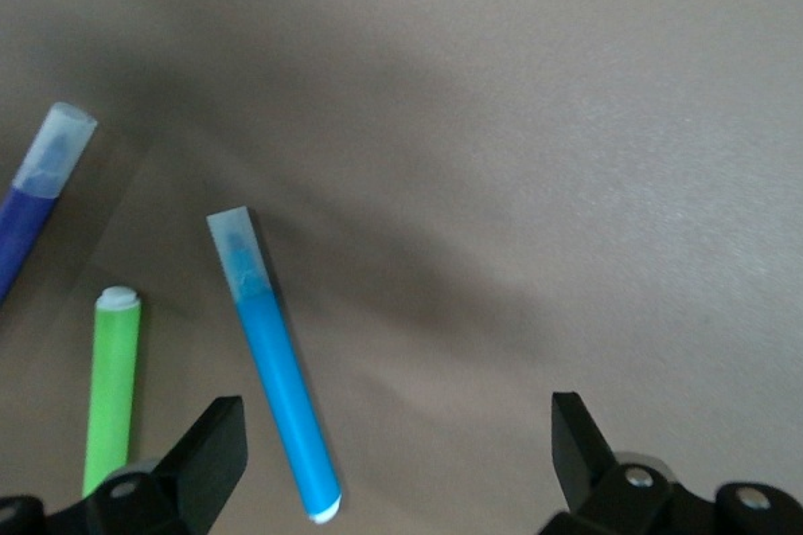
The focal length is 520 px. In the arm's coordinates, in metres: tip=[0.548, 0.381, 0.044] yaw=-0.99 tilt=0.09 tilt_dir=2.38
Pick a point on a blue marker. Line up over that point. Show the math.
Blue marker: at (275, 364)
Where the gripper would land: (414, 348)
Gap right in the picture ~ -0.052 m
Gap up in the picture ~ -0.003 m
Picture right, in the arm's axes = (cos(yaw), sin(yaw)) = (cos(-0.99), sin(-0.99)) = (0.549, -0.836)
Picture up, in the arm's axes = (-sin(yaw), cos(yaw)) = (0.836, 0.549)
Move = gap right * picture right + gap up * picture up = -0.052 * (0.549, -0.836) + (-0.003) * (0.836, 0.549) = (-0.031, 0.042) m
Target = tip + move = (0.548, 0.381) + (-0.031, 0.042) = (0.517, 0.423) m
Distance to move = sqrt((-0.031)**2 + 0.042**2) = 0.052 m
Lined up before the move (within 0.02 m)? 0.052 >= 0.02, so no
